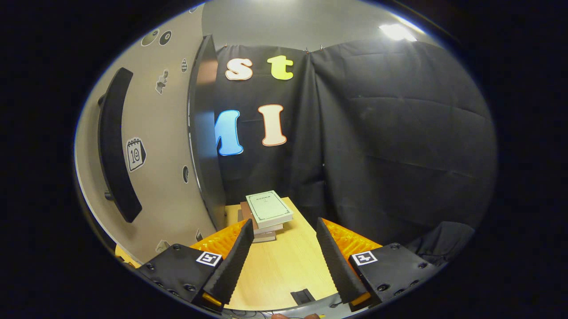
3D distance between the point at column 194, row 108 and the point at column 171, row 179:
22 cm.
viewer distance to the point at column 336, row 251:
8 cm.
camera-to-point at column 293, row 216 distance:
72 cm.
